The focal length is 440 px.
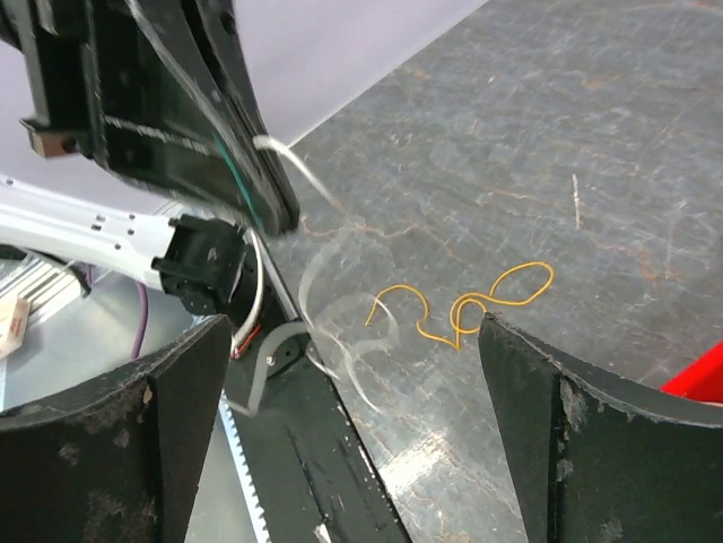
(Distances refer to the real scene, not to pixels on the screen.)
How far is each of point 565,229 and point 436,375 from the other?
193mm

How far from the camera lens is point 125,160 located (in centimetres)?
17.6

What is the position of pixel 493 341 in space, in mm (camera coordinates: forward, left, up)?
(136, -41, -21)

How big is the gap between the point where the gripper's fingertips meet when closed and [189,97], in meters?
0.100

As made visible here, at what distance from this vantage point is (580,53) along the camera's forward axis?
0.541 metres

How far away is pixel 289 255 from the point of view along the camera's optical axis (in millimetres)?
570

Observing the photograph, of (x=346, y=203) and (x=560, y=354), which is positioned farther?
(x=346, y=203)

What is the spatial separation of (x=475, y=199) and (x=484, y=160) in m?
0.058

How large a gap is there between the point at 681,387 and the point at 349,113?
54.5 cm

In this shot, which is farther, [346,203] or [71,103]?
[346,203]

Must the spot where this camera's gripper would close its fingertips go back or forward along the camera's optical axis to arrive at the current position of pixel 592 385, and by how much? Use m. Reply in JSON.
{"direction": "back", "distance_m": 0.063}

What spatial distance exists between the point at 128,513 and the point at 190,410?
0.107 ft

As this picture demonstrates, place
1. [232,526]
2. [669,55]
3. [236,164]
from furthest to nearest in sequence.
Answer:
[669,55] > [232,526] > [236,164]

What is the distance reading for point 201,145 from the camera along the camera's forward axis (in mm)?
163

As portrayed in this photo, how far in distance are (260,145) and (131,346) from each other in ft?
1.792

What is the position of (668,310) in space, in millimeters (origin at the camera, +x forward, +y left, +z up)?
(364, -257, -32)

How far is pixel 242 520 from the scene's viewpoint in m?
0.421

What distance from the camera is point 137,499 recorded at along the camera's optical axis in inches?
3.41

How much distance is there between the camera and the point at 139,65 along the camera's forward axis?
0.164m

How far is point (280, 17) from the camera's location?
0.627 m

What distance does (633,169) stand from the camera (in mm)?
439

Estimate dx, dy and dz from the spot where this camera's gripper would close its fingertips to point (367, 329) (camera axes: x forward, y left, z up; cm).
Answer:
(32.1, -1.1, -4.3)

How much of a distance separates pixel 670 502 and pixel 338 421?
0.393 m

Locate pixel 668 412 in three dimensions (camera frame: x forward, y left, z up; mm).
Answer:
(68, -48, -22)

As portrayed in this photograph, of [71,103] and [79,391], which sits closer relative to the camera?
[79,391]

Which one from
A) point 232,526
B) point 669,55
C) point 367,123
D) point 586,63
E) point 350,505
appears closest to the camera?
point 350,505

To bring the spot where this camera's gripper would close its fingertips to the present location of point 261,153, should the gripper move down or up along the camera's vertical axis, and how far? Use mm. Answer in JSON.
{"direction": "up", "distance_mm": 61}
